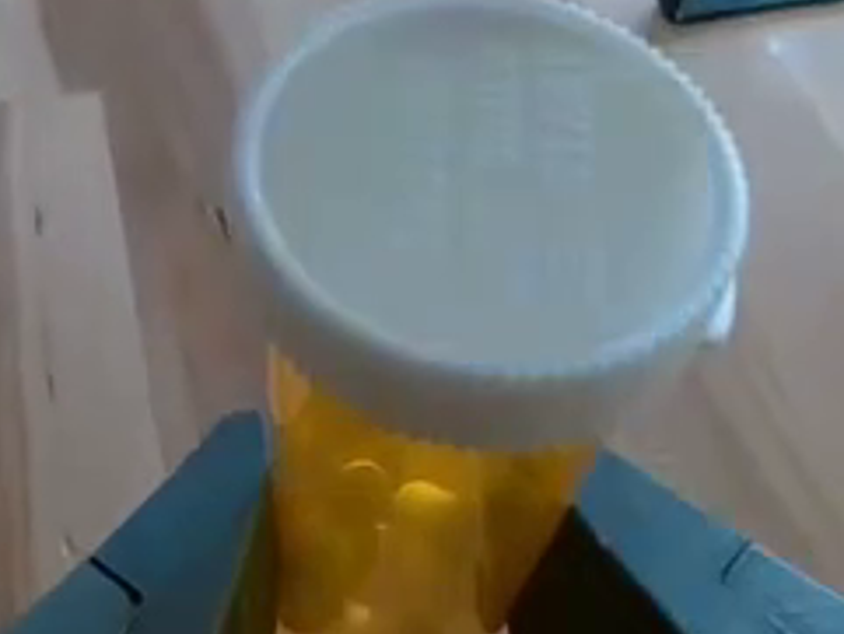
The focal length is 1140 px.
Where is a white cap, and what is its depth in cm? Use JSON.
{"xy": [488, 162], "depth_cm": 6.1}
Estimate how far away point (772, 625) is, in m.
0.065
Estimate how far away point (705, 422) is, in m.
0.232
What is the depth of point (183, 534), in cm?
7.7
